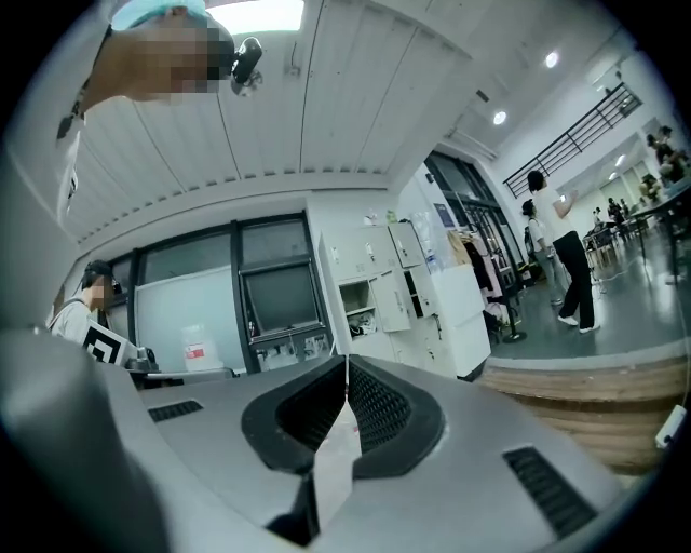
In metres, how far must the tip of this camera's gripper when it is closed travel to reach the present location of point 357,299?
1.518

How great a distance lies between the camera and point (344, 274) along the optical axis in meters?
1.216

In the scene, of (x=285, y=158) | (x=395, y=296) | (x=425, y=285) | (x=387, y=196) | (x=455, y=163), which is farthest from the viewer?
(x=455, y=163)

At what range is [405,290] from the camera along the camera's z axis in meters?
1.306

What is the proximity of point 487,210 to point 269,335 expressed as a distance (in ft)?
19.092

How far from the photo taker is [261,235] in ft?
6.377

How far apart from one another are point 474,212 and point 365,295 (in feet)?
12.990

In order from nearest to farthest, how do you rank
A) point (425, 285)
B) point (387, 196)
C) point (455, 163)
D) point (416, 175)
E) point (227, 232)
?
1. point (425, 285)
2. point (227, 232)
3. point (387, 196)
4. point (416, 175)
5. point (455, 163)

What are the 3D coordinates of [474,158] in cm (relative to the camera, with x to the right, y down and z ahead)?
(452.9, -420.3, 416.6)

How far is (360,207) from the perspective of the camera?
6.544ft

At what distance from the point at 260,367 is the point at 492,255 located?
116.67 inches

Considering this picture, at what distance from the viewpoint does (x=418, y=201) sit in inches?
91.84

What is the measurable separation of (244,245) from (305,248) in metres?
0.777

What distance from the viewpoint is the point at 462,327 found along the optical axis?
4.123 ft

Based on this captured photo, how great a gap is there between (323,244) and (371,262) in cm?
41.6

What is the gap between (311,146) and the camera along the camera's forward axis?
1469 millimetres

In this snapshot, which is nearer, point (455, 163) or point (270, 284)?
point (270, 284)

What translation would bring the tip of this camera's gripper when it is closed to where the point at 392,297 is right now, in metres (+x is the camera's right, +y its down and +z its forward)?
(0.316, 0.093, 0.980)

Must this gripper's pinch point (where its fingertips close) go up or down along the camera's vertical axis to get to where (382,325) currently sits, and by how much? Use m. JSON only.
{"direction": "down", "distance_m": 0.314}

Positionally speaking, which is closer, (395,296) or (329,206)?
(395,296)

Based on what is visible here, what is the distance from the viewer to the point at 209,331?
1.435 meters

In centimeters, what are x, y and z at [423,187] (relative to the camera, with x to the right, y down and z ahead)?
(133.4, -154.9, 249.2)

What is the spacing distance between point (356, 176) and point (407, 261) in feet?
4.740

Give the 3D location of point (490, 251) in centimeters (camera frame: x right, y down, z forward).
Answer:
(167.0, -29.3, 153.2)

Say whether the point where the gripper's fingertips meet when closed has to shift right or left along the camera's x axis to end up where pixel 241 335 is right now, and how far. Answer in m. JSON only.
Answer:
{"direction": "left", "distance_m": 1.076}

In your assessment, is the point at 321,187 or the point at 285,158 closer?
the point at 285,158

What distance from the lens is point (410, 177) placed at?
194.8 centimetres
